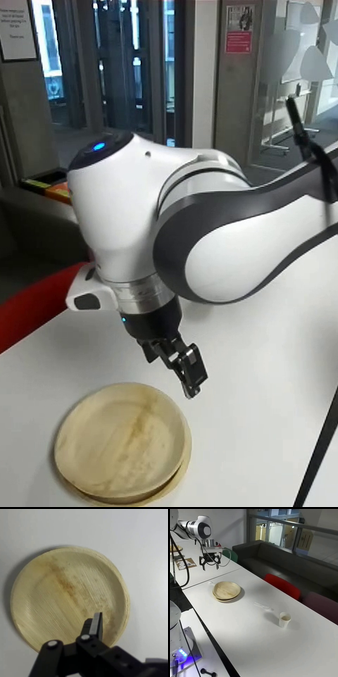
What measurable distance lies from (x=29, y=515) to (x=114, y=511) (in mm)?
192

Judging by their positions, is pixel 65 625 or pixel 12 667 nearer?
pixel 65 625

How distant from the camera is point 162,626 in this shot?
17.50 inches

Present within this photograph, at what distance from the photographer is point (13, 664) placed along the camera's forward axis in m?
0.495

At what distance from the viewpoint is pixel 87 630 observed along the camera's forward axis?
12.6cm

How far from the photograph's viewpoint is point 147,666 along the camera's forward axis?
79 mm

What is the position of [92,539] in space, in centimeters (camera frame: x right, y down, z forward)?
(2.1, -12.5, 43.1)

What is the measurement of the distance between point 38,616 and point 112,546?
236 mm

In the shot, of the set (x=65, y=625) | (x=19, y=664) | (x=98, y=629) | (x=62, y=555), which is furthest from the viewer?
(x=19, y=664)

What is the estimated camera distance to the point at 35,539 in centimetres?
44.4

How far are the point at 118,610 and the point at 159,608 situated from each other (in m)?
0.119

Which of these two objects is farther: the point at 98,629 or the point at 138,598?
the point at 138,598

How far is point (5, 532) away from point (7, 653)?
0.955 feet

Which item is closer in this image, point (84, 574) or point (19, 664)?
point (84, 574)

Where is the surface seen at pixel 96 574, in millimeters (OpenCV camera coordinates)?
(31, -43, 412)

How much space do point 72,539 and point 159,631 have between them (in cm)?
31.7

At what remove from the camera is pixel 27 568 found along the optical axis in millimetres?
406

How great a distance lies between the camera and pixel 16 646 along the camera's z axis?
1.599ft

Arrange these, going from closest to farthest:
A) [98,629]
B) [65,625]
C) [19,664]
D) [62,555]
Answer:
[98,629] → [62,555] → [65,625] → [19,664]

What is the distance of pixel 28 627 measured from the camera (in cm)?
43.4

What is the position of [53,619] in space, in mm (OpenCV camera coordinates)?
(-68, 62, 435)

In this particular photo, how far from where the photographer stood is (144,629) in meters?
0.450

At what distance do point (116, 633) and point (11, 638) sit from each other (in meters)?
0.265
